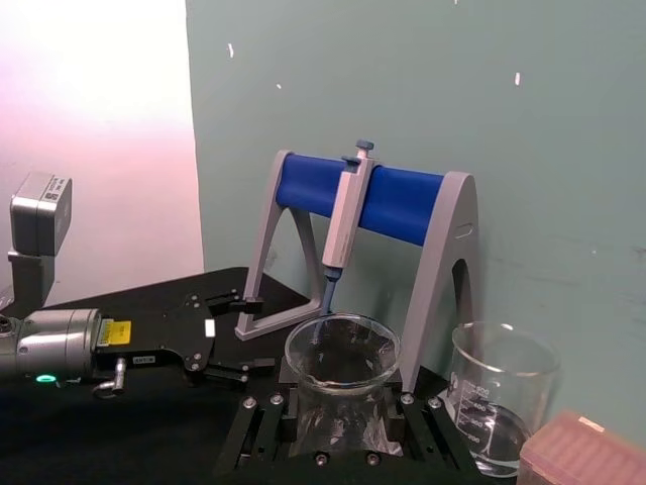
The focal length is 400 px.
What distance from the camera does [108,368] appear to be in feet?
1.090

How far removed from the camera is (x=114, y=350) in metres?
0.324

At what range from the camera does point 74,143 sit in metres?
0.864

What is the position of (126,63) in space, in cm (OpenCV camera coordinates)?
(-43.0, -39.9, 87.5)

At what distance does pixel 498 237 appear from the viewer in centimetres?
42.4

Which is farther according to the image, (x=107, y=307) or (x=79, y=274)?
(x=79, y=274)

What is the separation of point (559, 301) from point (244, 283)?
0.553 meters

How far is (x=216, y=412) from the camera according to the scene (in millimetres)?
434

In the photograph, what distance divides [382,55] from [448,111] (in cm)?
12.7

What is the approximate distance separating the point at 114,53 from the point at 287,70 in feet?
1.499

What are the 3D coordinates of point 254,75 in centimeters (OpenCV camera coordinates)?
(-12.3, -31.3, 74.2)

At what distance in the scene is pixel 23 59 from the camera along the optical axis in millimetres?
781

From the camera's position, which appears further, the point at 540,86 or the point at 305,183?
the point at 305,183

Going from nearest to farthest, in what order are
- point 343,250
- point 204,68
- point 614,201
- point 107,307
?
point 614,201, point 343,250, point 107,307, point 204,68

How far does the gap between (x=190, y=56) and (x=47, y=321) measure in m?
0.810

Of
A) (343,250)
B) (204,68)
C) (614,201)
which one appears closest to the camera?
(614,201)

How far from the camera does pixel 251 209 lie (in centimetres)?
83.7

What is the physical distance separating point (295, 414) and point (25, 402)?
456 millimetres

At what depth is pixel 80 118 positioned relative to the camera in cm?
85.7

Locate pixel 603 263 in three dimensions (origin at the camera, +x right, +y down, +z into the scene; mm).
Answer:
(251, 18, 350)

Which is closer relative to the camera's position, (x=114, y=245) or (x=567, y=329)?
(x=567, y=329)

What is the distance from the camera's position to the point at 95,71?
2.783 ft

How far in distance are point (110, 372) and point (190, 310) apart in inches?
3.23
